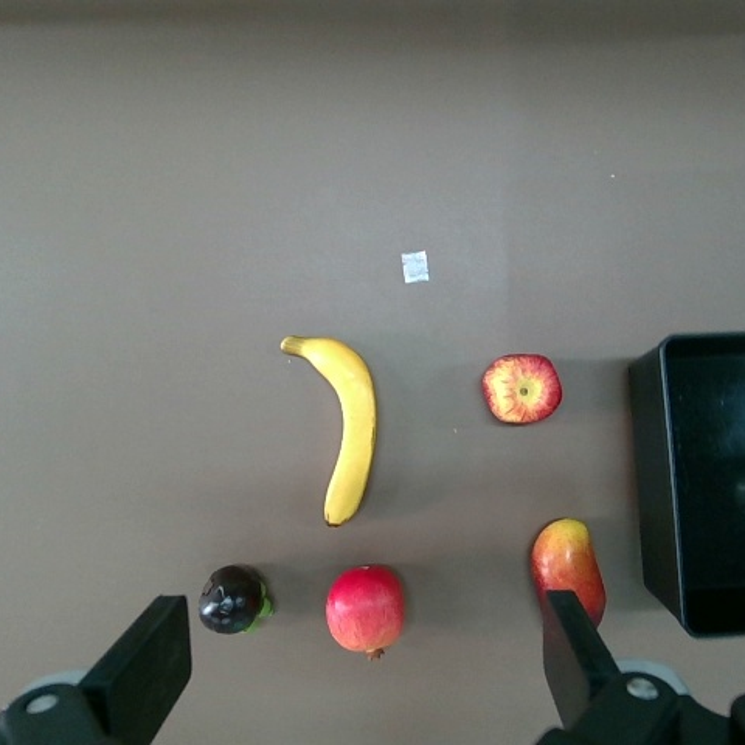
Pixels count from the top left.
- 10 cm: is the pomegranate seen at (367,609) wider than that? (Y/N)
- N
- Estimate the camera's range to the dark fruit seen at (233,599). (in cm)
- 57 cm
- Give the depth of the apple seen at (522,390) relative to the camera. (in cm)
- 55 cm
- what is distance between the mango seen at (570,568) and the pomegranate seen at (367,609)
(in cm)
- 19 cm
